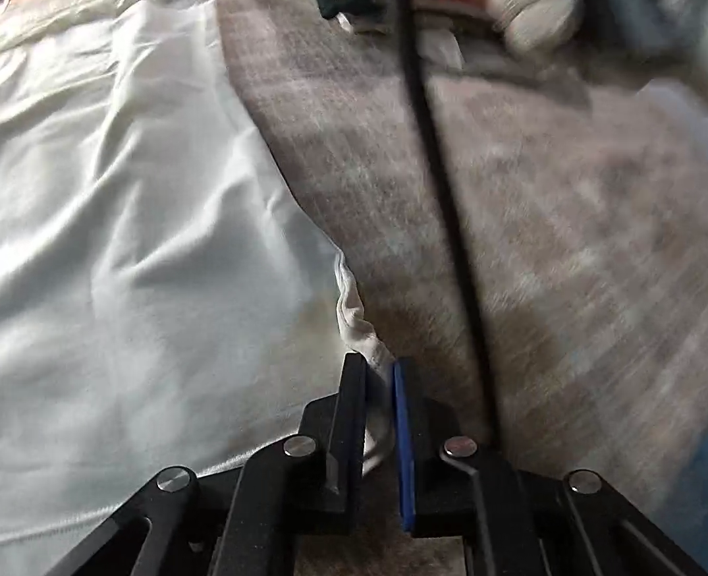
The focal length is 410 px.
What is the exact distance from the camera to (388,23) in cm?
25.5

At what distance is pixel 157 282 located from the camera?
129 mm

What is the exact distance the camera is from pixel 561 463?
132 millimetres

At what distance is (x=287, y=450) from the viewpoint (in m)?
0.077

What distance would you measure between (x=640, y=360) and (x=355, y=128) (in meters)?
0.193

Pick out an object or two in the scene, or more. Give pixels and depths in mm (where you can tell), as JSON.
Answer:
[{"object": "black cable", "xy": [423, 113]}, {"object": "checked cloth", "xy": [573, 218], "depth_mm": 207}, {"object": "white camisole", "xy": [80, 218], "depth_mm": 135}]

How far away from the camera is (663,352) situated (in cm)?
17.1

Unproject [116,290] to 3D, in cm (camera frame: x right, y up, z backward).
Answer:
(-8.4, -0.2, -12.6)

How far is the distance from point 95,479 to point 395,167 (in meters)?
0.185

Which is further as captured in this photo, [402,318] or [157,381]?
[402,318]

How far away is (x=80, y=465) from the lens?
0.097m

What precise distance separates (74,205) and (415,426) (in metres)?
0.156

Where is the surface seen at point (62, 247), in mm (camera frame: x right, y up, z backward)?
(-116, 14, -130)

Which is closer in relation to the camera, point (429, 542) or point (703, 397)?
point (429, 542)

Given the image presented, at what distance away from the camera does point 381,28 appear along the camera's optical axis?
0.260m

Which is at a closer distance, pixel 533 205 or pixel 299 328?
pixel 299 328

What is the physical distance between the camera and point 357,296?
0.141m

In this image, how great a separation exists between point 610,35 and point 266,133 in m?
0.162
